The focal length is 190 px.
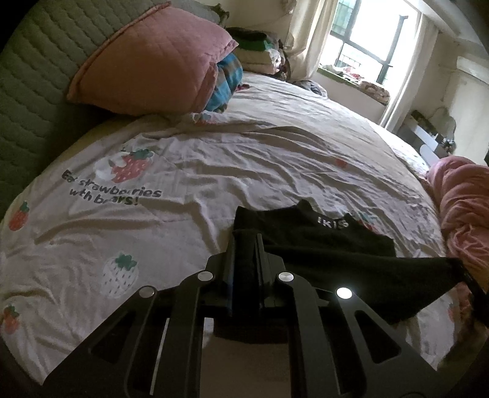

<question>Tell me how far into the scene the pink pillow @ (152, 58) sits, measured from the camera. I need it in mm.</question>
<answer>374 mm or so.</answer>
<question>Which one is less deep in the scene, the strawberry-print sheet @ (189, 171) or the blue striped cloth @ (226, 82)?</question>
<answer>The strawberry-print sheet is nearer the lens.</answer>
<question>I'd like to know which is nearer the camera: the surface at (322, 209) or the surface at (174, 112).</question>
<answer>The surface at (322, 209) is closer to the camera.</answer>
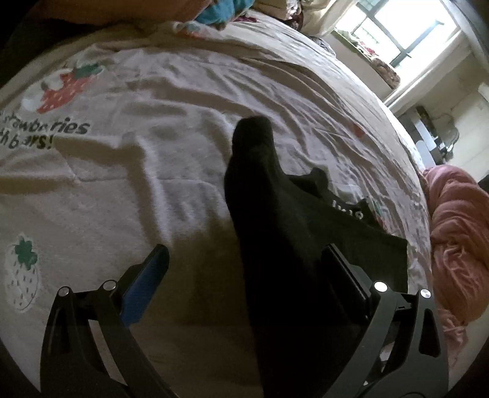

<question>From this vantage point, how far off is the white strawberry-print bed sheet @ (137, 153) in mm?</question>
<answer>About 153 mm.</answer>
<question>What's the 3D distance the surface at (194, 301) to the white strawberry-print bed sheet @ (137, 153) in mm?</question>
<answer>It comes to 140 mm.</answer>
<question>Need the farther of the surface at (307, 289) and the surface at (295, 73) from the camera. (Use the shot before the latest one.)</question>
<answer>It's the surface at (295, 73).</answer>
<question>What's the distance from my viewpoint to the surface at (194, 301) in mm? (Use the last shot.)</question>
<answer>134 mm.</answer>
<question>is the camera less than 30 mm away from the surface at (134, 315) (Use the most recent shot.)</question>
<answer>No</answer>
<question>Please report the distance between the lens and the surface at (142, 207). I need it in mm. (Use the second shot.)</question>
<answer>Around 145 mm.</answer>
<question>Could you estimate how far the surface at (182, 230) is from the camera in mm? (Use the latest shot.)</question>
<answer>Roughly 155 mm.</answer>
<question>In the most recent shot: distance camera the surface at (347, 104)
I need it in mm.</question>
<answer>About 497 mm from the camera.</answer>
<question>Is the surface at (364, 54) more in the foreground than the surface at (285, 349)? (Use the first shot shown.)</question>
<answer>No</answer>
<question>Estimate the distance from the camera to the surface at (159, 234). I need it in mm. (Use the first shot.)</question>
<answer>Approximately 277 mm.</answer>
